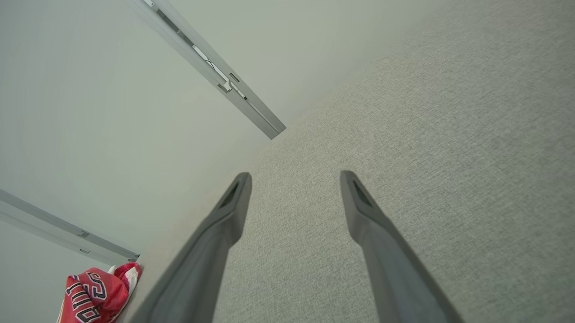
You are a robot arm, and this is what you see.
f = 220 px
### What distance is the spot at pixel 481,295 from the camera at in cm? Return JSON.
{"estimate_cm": 12.8}

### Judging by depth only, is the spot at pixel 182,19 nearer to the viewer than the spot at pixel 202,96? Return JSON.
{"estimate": true}

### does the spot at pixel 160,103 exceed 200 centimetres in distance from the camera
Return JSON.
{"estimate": false}

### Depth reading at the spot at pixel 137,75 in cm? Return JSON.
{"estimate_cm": 67.1}

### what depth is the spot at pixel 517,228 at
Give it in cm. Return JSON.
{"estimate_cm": 13.4}

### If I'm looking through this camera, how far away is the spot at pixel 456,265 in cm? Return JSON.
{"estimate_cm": 14.3}

